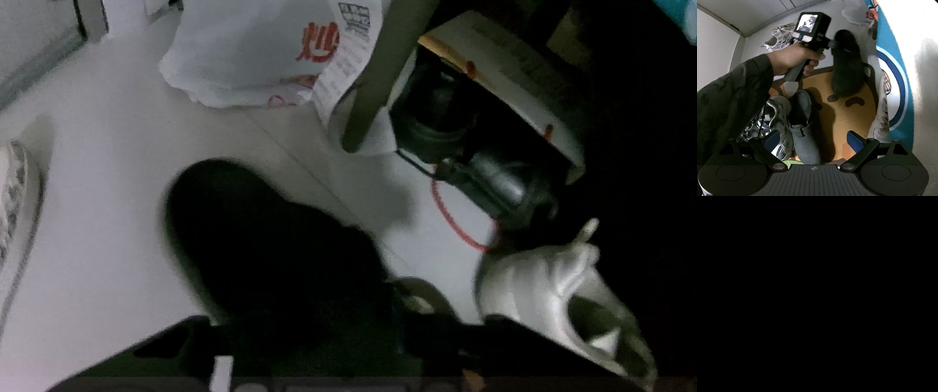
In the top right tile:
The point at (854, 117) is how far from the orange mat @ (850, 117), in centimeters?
1.5 centimeters

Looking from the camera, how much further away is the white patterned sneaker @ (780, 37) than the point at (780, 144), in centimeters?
11.2 centimeters

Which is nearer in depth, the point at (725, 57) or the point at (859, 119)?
The point at (859, 119)

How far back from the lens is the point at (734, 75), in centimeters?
17.1 centimeters

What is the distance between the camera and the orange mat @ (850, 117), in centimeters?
39.3 centimeters

